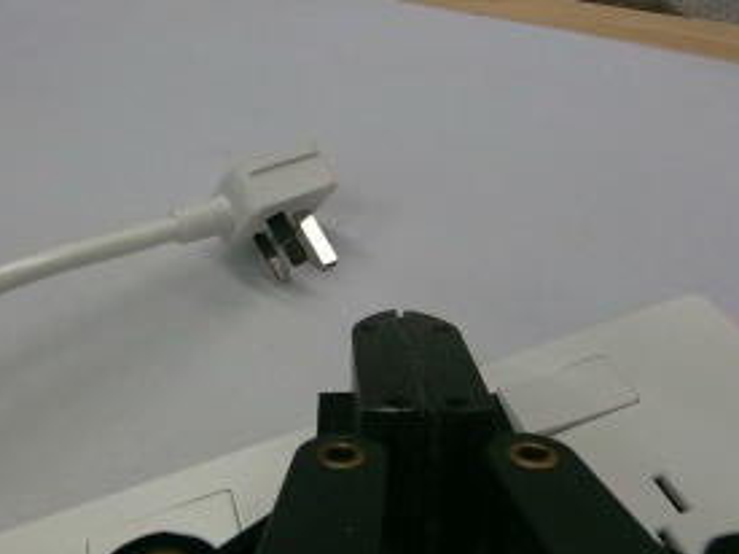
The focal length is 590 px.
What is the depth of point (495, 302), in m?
0.180
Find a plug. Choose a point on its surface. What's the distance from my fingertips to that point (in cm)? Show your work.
Where the fingertips would meet: at (394, 356), depth ≈ 11.2 cm
Plug: at (275, 186), depth ≈ 17.5 cm
Forward = object depth − fingertip depth = 17.5 − 11.2 = 6.3 cm
Right of the fingertips ≈ -3.1 cm
Down from the fingertips ≈ -4.7 cm
Straight-line distance = √(forward² + right² + down²) = √(6.3² + (-3.1)² + (-4.7)²) = 8.4 cm
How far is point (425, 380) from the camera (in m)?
0.081
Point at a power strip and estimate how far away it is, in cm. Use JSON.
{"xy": [724, 453], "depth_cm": 11.4}
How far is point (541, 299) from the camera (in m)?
0.178
